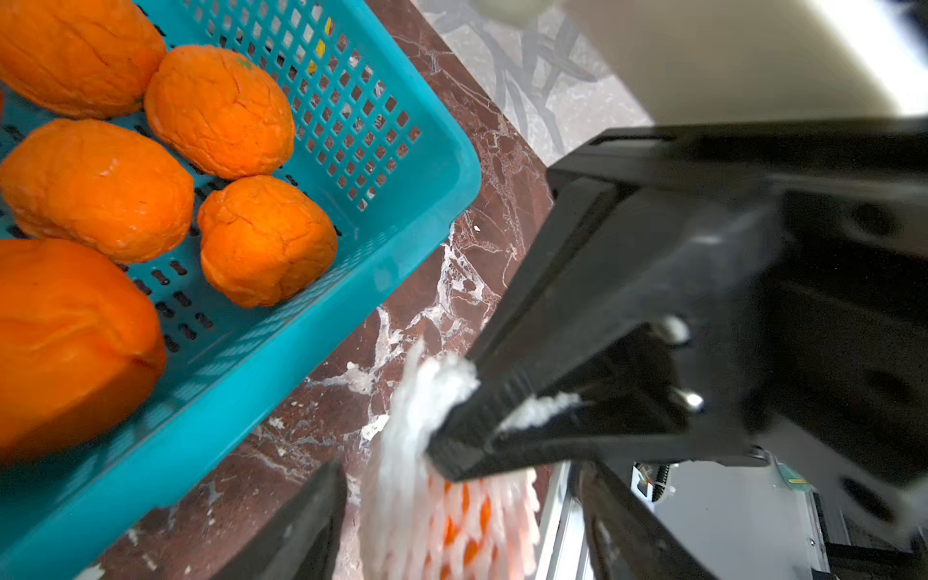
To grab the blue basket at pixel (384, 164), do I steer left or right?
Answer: left
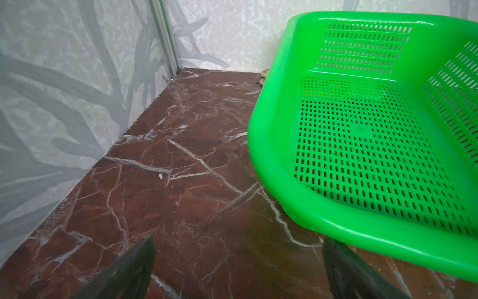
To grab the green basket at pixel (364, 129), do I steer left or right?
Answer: right
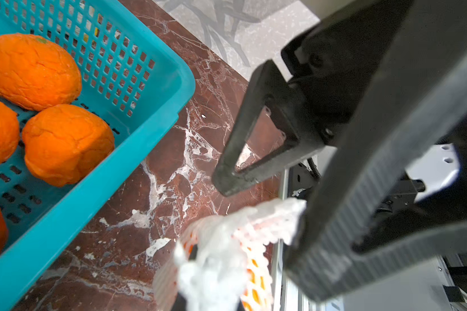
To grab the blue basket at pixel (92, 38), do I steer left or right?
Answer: left
